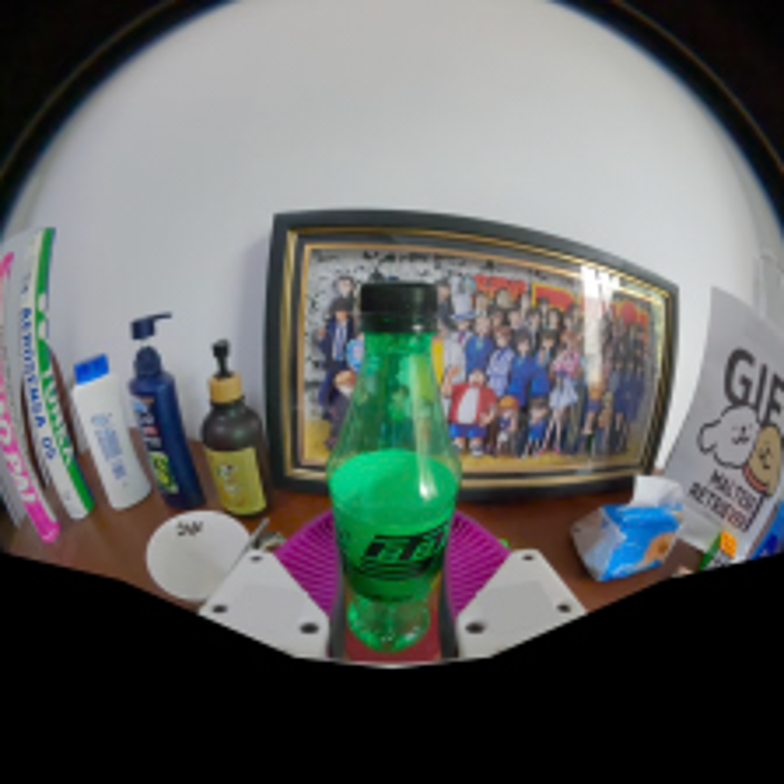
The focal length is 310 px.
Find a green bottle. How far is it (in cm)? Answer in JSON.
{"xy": [393, 470], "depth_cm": 9.2}
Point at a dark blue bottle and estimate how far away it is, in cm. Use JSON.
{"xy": [152, 390], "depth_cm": 25.1}
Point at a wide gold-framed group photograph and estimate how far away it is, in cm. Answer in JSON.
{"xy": [554, 358], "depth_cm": 35.1}
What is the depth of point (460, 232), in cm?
30.8
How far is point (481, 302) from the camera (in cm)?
34.3
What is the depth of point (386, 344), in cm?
9.1
